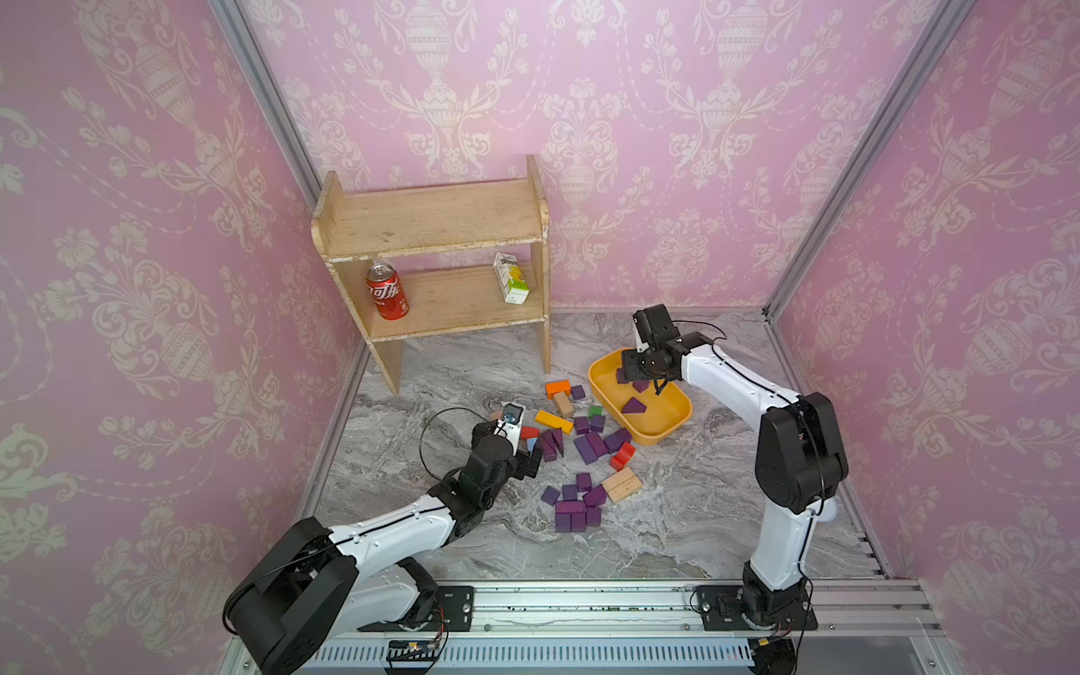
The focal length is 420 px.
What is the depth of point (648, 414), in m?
1.015
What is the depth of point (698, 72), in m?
0.783
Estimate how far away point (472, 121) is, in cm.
85.1
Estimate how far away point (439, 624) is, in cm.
73.7
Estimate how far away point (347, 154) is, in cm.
90.9
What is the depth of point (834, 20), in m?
0.719
